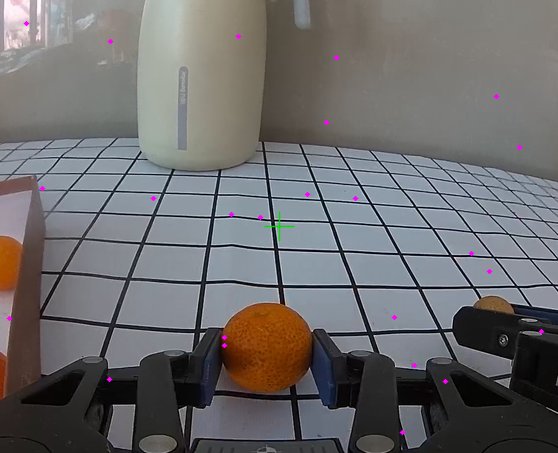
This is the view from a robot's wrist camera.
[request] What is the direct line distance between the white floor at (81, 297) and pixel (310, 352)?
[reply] Straight line: 142 mm.
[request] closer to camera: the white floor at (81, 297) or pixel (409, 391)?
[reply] Pixel (409, 391), it seems.
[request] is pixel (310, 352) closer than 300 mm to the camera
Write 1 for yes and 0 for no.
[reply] 1
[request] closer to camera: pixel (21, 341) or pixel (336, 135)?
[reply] That would be pixel (21, 341).
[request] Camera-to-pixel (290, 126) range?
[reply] Roughly 480 mm.
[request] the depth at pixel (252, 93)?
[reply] 354 mm.
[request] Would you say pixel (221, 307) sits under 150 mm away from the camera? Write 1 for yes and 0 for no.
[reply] 0
